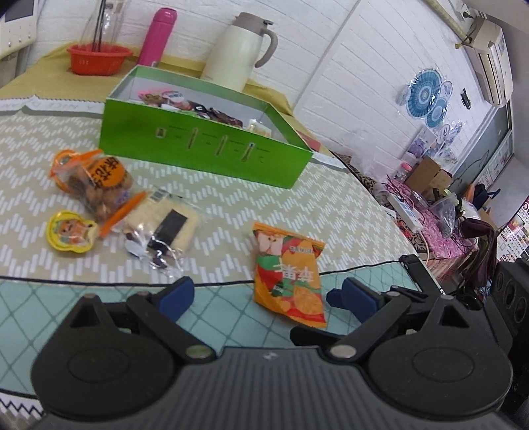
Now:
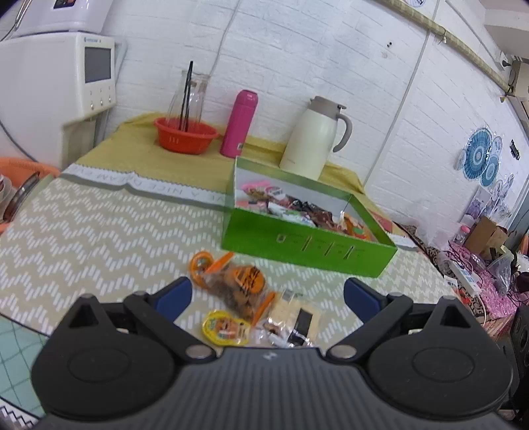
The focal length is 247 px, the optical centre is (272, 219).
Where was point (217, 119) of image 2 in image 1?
[134, 41]
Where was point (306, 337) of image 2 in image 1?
[170, 244]
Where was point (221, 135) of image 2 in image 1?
[136, 56]
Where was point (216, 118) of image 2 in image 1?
[134, 40]
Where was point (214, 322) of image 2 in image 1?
[59, 223]
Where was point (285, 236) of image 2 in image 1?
[166, 130]
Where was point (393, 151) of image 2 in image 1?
[327, 76]
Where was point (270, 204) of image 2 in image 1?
[164, 106]
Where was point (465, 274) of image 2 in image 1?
[404, 208]
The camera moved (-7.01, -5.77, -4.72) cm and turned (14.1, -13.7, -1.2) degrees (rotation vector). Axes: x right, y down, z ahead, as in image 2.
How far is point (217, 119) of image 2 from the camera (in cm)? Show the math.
In image 1: (134, 41)
Lens distortion: too large to triangulate
Estimated depth ≈ 69.7 cm
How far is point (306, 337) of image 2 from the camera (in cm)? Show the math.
In image 1: (170, 244)
Lens distortion: too large to triangulate
Estimated depth ≈ 23.0 cm
